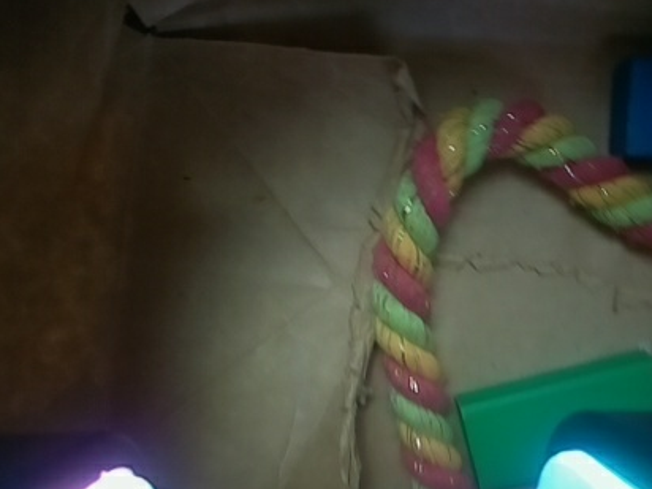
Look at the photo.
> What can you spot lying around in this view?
Twisted rope-like item, green block, blue object, cardboard
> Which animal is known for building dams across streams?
Beavers are known for building dams across streams.
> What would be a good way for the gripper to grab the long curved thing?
Pinch gently across its thickness
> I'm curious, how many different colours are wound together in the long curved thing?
Three
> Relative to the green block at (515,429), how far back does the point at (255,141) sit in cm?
2.7 centimetres
